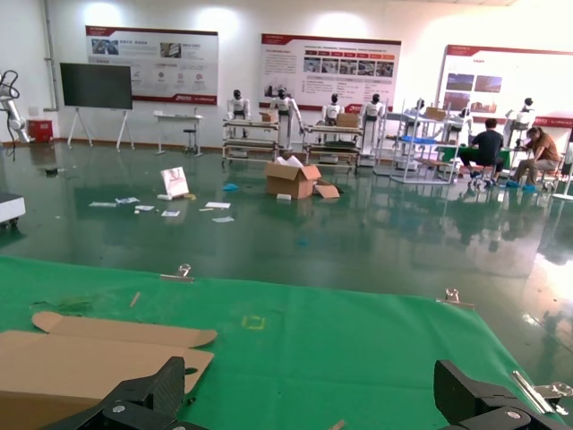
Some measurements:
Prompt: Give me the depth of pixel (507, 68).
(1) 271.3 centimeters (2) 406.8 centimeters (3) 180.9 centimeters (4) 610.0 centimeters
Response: (4) 610.0 centimeters

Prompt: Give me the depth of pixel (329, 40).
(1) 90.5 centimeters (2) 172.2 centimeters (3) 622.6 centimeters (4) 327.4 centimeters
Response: (3) 622.6 centimeters

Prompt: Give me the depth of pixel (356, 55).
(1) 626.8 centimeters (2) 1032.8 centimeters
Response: (1) 626.8 centimeters

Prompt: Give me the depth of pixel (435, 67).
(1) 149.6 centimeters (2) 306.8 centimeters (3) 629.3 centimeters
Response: (3) 629.3 centimeters

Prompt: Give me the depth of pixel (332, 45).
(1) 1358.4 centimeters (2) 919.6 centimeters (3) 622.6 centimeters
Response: (3) 622.6 centimeters

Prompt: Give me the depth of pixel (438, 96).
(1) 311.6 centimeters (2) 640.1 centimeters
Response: (2) 640.1 centimeters

